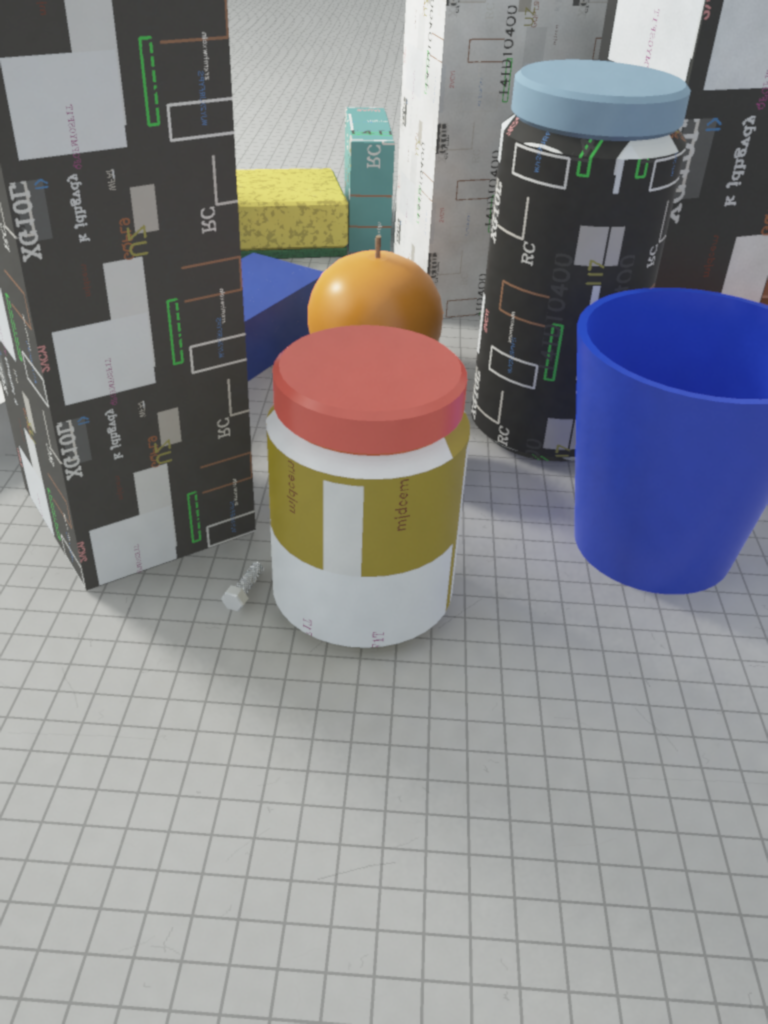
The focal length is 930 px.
Between the jar located at (x=366, y=482) and the box located at (x=368, y=177), the one that comes first in depth is the jar.
The z-distance from the camera to the cup located at (x=669, y=445) is 30 cm.
In camera coordinates, the bolt located at (x=242, y=588) has a depth of 33 cm.
